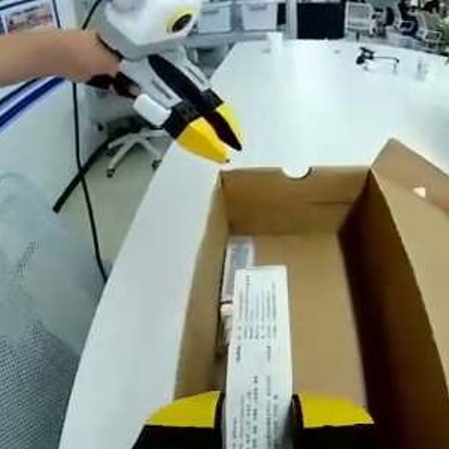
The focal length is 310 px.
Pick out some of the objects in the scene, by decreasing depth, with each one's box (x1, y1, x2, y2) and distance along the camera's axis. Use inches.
1. gray mesh chair: [345, 1, 374, 40]; 152.9 in
2. gray mesh chair: [413, 12, 443, 54]; 149.7 in
3. black monitor: [297, 3, 345, 39]; 78.9 in
4. metal shelf: [185, 31, 267, 49]; 70.3 in
5. white storage bin: [197, 1, 231, 34]; 69.6 in
6. white paper cup: [266, 31, 283, 54]; 40.8 in

